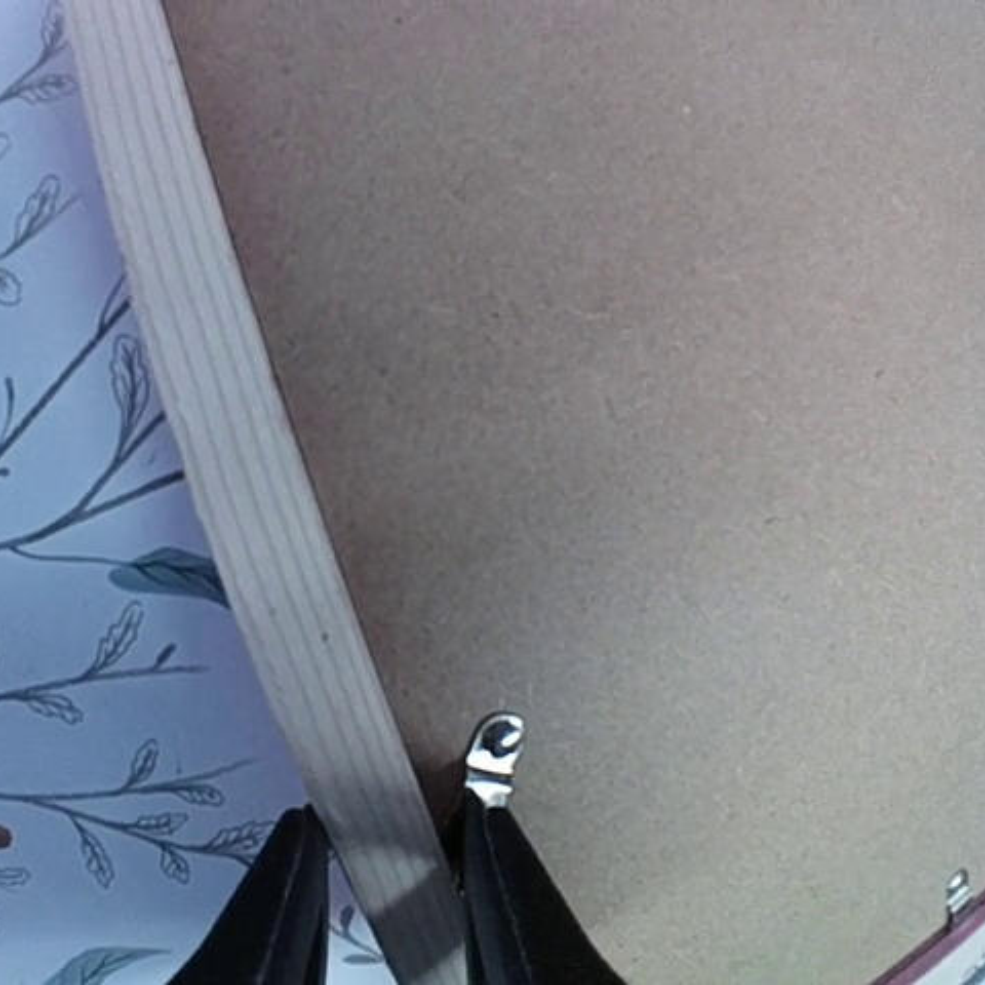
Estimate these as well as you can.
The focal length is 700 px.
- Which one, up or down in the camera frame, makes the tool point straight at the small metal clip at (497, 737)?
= up
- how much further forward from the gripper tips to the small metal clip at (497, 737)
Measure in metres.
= 0.010
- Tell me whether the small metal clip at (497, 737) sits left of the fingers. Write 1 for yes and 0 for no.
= 0
